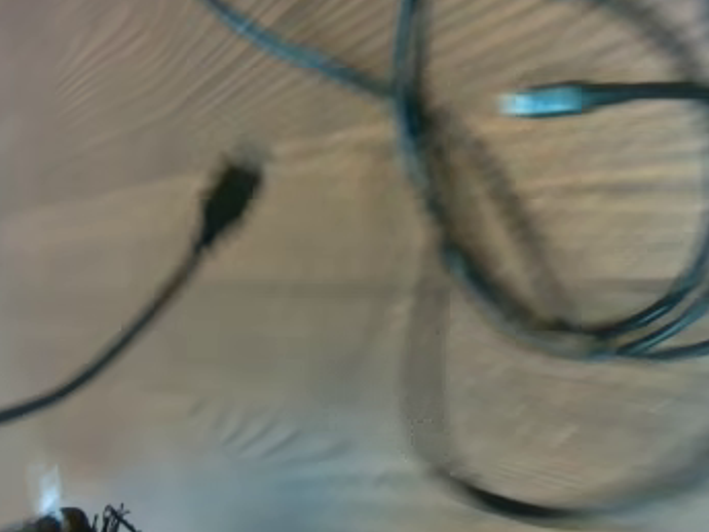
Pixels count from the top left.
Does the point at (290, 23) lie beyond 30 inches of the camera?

no

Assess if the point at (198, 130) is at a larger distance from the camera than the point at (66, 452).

no

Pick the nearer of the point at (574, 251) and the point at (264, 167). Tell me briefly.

The point at (574, 251), it seems.

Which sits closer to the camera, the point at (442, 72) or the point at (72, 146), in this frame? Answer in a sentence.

The point at (442, 72) is nearer.

